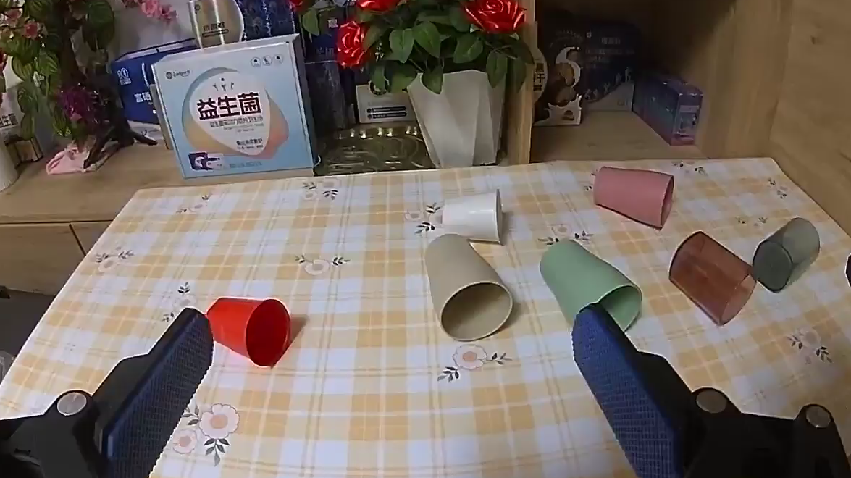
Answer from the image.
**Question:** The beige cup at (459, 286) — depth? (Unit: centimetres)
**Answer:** 38.4 cm

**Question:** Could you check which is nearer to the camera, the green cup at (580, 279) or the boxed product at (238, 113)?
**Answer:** The green cup

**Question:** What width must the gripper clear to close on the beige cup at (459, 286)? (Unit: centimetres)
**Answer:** 6.5 cm

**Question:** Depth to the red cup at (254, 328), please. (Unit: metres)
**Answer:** 0.399 m

